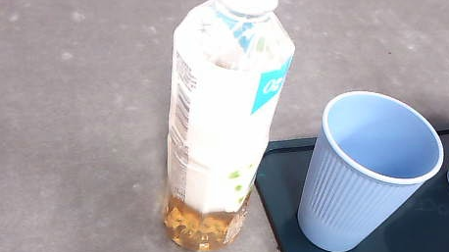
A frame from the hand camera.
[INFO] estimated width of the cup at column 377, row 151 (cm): 7
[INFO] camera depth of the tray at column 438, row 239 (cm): 38
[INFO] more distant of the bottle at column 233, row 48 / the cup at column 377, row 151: cup
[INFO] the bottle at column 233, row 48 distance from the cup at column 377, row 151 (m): 0.17
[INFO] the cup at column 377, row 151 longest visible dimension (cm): 12
